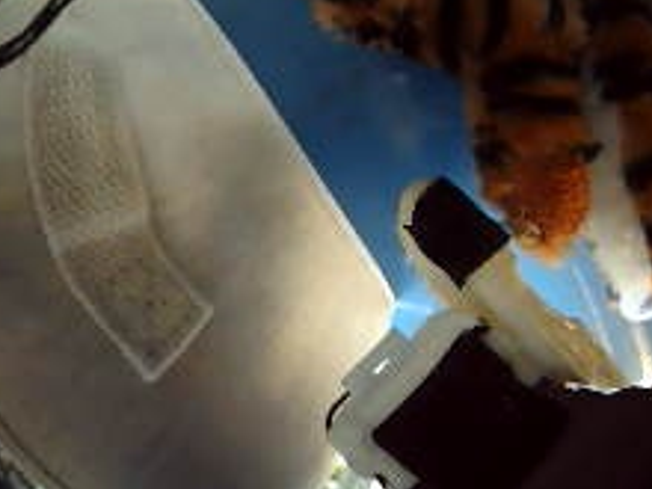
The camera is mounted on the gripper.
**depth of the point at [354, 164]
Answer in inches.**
Close to 4.2 inches.

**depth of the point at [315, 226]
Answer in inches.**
Close to 4.0 inches.

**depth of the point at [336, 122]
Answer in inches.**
Close to 3.9 inches.

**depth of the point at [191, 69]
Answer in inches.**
Close to 2.7 inches.

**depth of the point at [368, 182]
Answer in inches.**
Close to 4.3 inches.

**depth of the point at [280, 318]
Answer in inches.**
Close to 3.0 inches.

